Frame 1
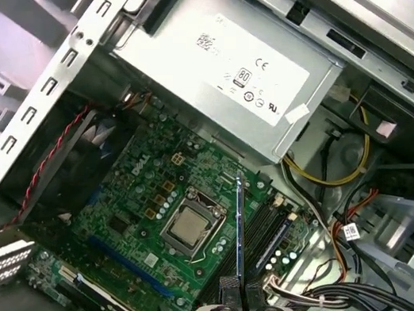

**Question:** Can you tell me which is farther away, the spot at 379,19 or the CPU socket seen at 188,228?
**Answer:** the CPU socket seen at 188,228

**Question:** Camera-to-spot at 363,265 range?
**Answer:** 30 cm

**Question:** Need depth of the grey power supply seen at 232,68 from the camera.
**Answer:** 21 cm

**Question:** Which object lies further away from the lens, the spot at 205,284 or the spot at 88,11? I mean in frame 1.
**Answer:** the spot at 205,284

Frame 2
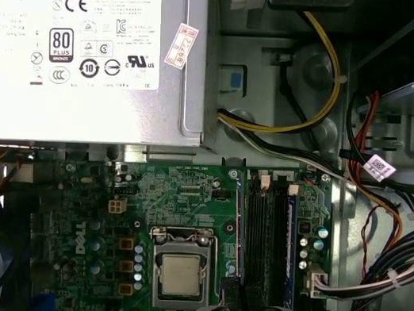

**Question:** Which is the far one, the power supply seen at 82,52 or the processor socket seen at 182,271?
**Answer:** the processor socket

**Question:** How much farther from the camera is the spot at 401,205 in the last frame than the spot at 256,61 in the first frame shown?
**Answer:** 4 cm

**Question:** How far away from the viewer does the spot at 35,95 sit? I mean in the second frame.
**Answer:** 12 cm

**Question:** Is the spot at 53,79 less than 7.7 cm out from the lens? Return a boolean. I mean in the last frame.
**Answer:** false

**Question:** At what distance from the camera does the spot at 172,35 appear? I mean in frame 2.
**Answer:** 11 cm

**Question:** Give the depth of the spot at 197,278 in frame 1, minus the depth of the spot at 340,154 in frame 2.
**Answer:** 12 cm

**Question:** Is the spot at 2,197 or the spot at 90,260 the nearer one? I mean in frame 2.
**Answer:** the spot at 2,197

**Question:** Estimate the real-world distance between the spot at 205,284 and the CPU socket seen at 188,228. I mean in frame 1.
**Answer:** 6 cm

